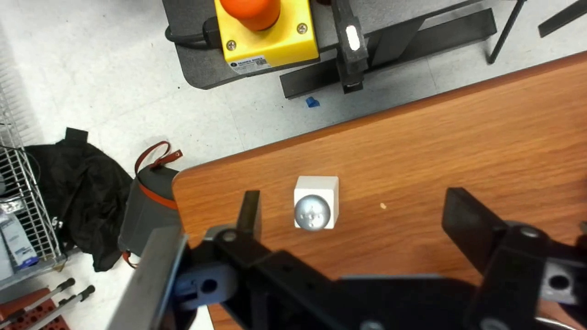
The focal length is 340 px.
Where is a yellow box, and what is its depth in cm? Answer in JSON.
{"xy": [274, 47], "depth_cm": 25.2}
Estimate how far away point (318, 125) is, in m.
1.008
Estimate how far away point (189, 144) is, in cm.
108.7
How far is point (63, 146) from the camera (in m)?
1.169
